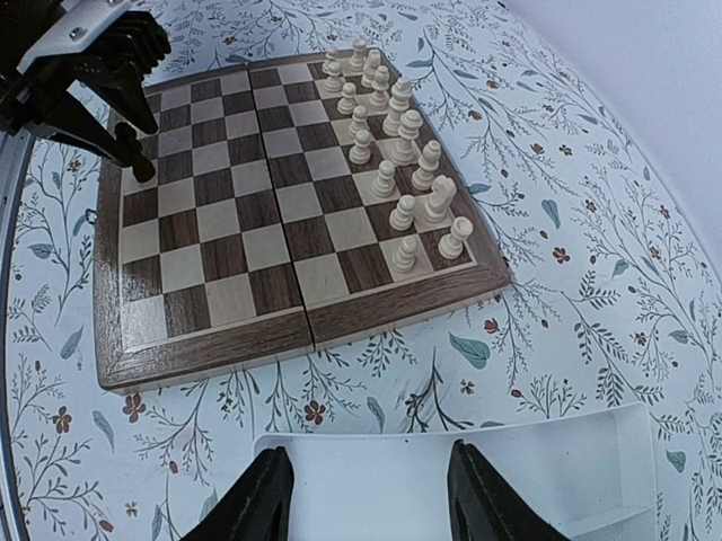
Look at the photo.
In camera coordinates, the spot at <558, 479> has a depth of 22 centimeters.
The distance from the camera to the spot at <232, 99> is 31 centimeters.
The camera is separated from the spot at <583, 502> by 21 centimeters.
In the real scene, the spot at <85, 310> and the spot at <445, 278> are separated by 27 centimeters, point to point.
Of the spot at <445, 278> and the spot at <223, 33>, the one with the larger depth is the spot at <223, 33>.
